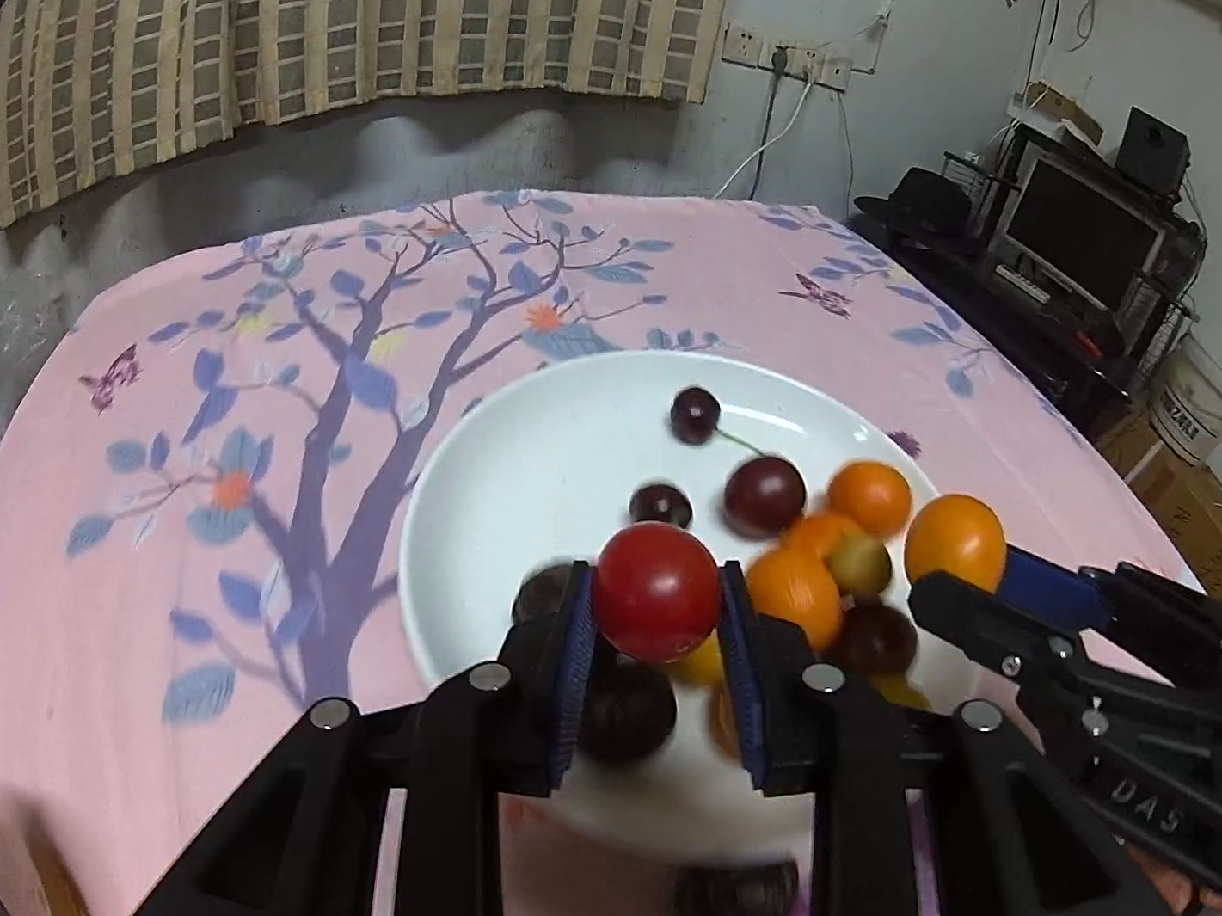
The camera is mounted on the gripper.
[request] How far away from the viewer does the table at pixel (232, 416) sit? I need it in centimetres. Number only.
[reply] 24.0
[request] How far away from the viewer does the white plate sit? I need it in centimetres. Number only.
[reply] 25.2
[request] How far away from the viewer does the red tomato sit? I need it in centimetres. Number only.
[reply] 10.3
